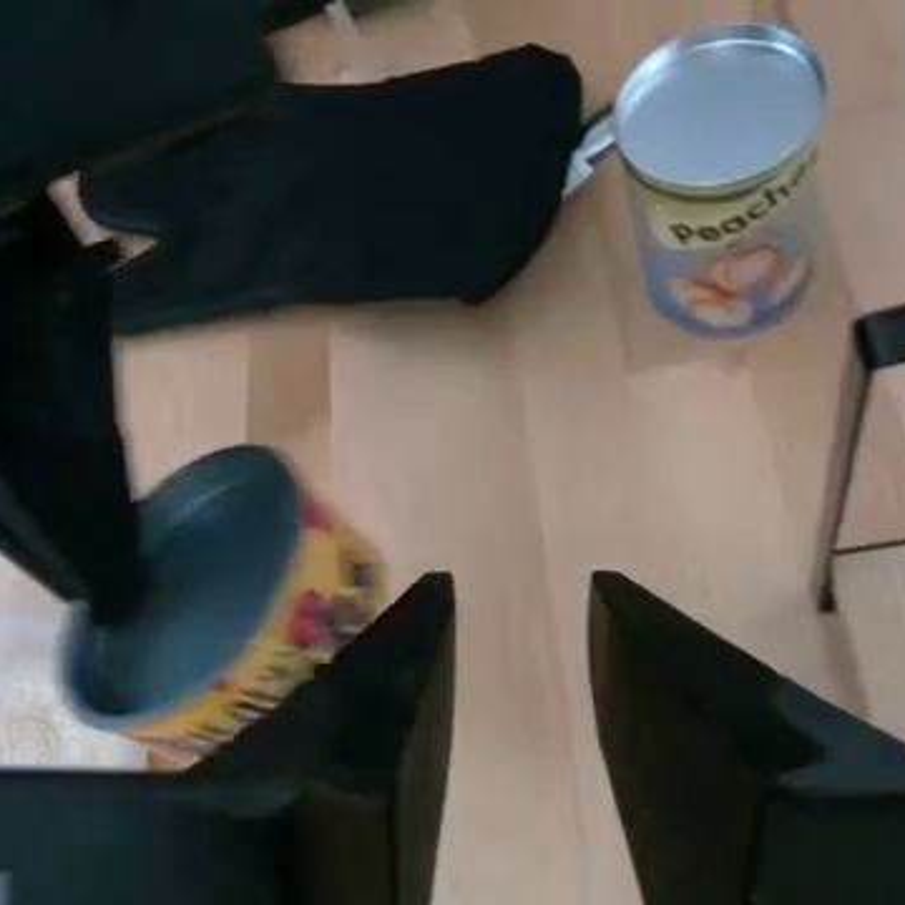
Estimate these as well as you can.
> How far does the black oven mitt @ (x=370, y=192) lie from the point of view of this shot? Roughly is fine.
roughly 41 cm
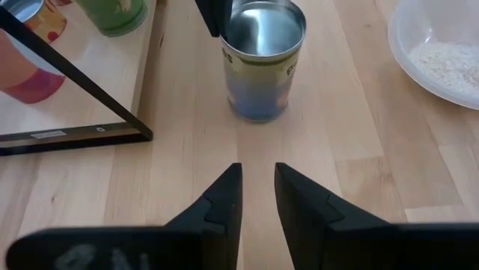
> How far does the can @ (x=263, y=40) lie from the point of view of this shot? Roughly is fine.
roughly 18 cm
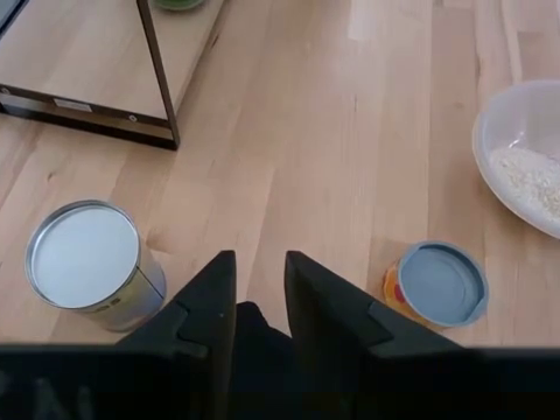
> How far does the grey lid @ (x=441, y=275) lie from the point of view of this shot? Roughly is fine.
roughly 28 cm
